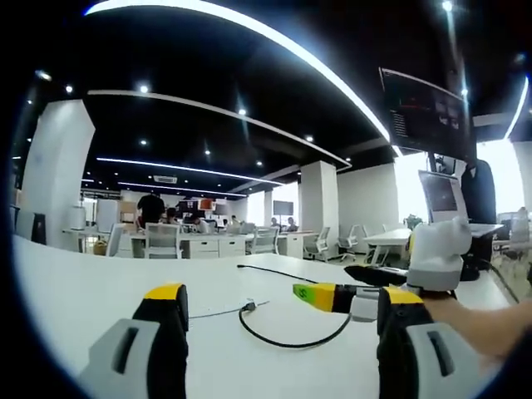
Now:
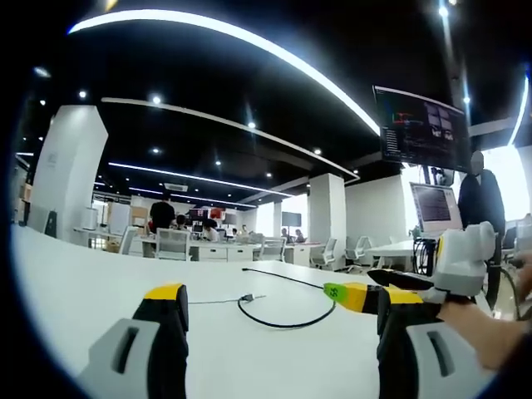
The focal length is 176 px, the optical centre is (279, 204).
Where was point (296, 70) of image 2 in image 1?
[289, 55]
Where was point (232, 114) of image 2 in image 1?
[222, 101]
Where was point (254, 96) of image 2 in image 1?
[246, 82]
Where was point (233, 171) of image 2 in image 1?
[224, 160]
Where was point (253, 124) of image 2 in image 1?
[243, 111]
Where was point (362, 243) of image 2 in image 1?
[354, 231]
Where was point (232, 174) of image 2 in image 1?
[222, 164]
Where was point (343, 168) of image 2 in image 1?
[335, 155]
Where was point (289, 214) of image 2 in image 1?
[281, 202]
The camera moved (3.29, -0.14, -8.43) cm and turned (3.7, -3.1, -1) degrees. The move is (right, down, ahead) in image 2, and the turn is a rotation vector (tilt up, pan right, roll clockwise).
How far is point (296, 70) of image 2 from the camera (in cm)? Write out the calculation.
In image 1: (289, 55)
Lens distortion: too large to triangulate
Estimated depth ≈ 188.1 cm
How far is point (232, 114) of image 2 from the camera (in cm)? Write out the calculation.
In image 1: (222, 101)
Lens distortion: too large to triangulate
Estimated depth ≈ 280.1 cm
